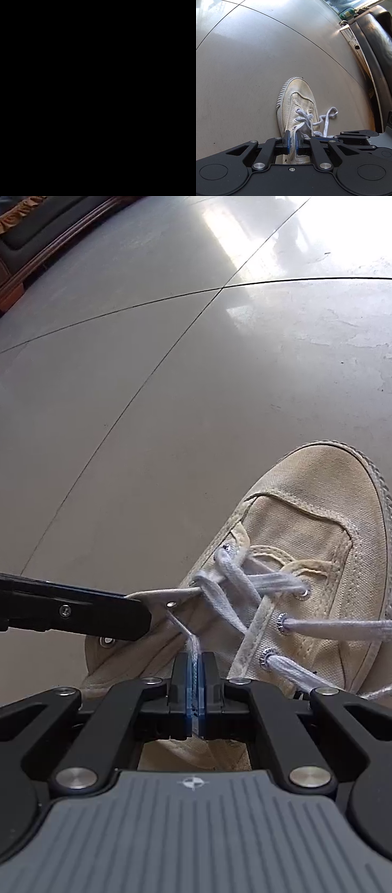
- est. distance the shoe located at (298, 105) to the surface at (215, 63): 18 cm
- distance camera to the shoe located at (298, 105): 21 cm
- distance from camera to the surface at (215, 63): 17 cm
